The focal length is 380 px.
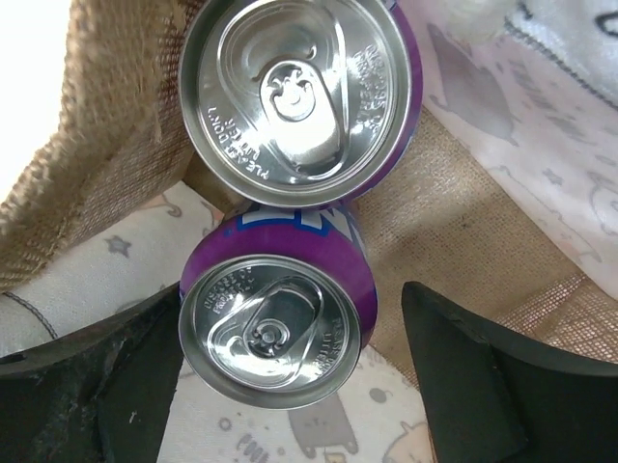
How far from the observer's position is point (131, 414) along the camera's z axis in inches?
3.74

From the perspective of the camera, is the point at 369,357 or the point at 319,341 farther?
the point at 369,357

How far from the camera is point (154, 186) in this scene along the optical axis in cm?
14.2

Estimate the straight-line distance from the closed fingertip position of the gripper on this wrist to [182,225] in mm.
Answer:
62

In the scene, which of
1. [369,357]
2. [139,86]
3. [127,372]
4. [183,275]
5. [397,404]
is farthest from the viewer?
[369,357]

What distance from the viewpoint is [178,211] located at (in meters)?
0.17

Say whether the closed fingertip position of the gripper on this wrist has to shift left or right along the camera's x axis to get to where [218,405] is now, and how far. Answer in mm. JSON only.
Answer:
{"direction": "left", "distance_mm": 30}

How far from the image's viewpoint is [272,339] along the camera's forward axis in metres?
0.11

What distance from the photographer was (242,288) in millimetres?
105

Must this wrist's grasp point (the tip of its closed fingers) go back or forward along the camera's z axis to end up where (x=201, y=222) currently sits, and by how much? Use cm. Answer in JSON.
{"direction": "forward", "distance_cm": 3.7}

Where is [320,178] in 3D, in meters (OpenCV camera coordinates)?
(0.003, -0.014, 0.094)

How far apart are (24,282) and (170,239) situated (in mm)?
63

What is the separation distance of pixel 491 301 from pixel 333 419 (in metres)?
0.12

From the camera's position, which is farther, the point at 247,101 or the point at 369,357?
the point at 369,357

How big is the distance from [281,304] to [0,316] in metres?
0.07

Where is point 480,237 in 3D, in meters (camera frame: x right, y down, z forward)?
(0.097, 0.002, 0.212)

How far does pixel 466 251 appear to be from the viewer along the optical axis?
0.22 meters

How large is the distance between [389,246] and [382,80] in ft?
0.47

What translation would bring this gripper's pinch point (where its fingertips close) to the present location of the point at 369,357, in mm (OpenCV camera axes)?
(39, 51, 69)

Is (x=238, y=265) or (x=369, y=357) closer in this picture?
(x=238, y=265)

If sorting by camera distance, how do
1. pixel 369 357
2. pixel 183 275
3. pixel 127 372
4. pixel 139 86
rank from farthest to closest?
pixel 369 357 → pixel 183 275 → pixel 127 372 → pixel 139 86

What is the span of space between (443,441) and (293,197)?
0.08m

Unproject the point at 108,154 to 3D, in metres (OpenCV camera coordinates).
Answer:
(-0.041, -0.016, 0.077)

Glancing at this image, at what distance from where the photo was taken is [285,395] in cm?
11.7

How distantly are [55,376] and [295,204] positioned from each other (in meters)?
0.06

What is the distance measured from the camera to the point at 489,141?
15.8 centimetres

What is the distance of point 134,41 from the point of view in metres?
0.06
